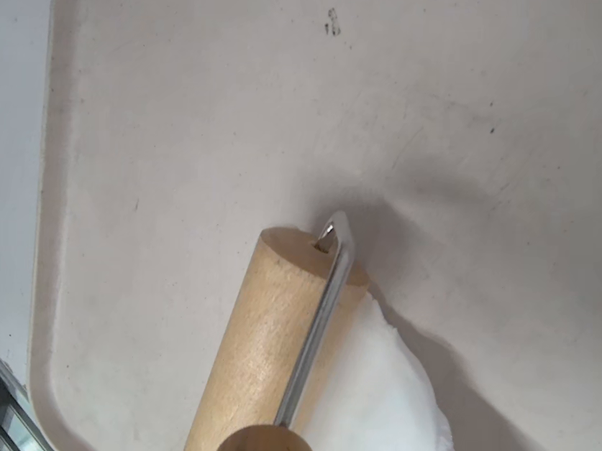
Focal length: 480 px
Prompt: Depth to the spot at pixel (287, 46), please. Give it in millimeters.
Response: about 184 millimetres

Prompt: How far does the spot at pixel (306, 294) sit from the spot at pixel (493, 141)? Give it in millimeters.
Response: about 71 millimetres

Prompt: Measured from the camera, is the spot at pixel (375, 194) farther than the spot at pixel (306, 294)?
Response: yes

Prompt: the spot at pixel (493, 141) or the spot at pixel (217, 336) nearer to camera
Response: the spot at pixel (493, 141)

Prompt: Estimate depth: the spot at pixel (424, 39). Give it in millimeters.
Response: about 168 millimetres

Prompt: What's the depth to the spot at pixel (403, 52)? Give it in millimeters.
Response: about 170 millimetres

Prompt: need distance the spot at pixel (287, 46) to the spot at pixel (375, 194)
Give it in millimeters.
Response: about 59 millimetres

Prompt: Taking depth into account, what's the distance between the spot at pixel (424, 39) and the spot at pixel (217, 336)? Give it in millimeters.
Response: about 128 millimetres

